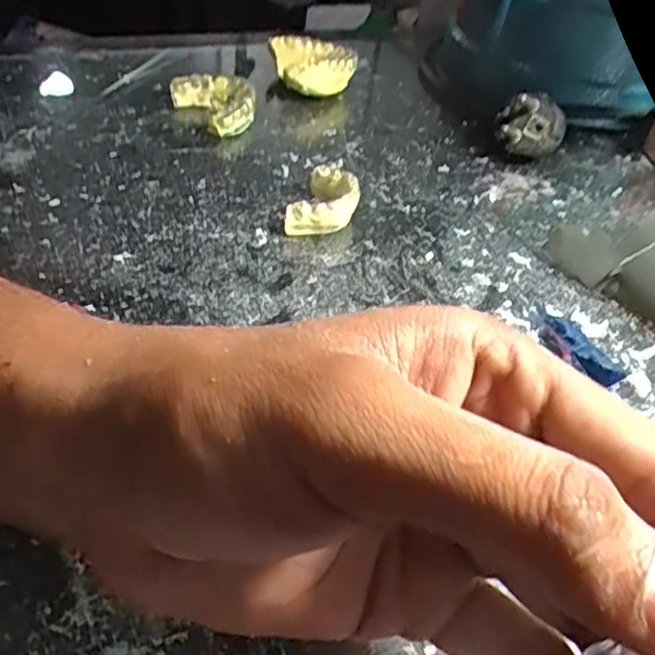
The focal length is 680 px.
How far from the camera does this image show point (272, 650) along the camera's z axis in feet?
0.57

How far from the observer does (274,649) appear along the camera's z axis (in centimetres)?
17.5

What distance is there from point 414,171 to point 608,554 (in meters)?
0.31

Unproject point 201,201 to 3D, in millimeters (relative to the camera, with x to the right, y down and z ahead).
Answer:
(-62, -62, 337)

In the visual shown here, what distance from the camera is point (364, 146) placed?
404 mm

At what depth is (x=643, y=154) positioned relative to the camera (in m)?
0.44

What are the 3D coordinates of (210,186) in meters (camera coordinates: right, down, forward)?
(-0.060, -0.072, 0.347)

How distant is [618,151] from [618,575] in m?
0.40

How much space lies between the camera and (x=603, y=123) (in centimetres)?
45.6

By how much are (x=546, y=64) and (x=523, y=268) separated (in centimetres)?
20.8

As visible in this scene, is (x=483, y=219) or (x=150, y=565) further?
(x=483, y=219)

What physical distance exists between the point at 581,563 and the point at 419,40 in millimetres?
547

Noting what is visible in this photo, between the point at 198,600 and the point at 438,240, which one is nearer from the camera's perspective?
the point at 198,600

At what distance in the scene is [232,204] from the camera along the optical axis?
0.34 meters

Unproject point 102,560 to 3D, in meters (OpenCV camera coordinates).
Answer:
(-0.048, 0.050, 0.146)

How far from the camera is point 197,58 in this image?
0.57m

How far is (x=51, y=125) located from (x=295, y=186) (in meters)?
0.15

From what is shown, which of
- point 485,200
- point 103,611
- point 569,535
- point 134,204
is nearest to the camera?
point 569,535

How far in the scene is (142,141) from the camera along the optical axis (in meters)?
0.39

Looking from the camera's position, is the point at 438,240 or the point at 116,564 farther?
the point at 438,240

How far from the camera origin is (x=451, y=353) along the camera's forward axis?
13.6 cm

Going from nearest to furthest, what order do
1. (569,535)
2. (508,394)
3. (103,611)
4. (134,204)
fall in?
(569,535) < (508,394) < (103,611) < (134,204)

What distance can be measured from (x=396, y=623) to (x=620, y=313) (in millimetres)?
204
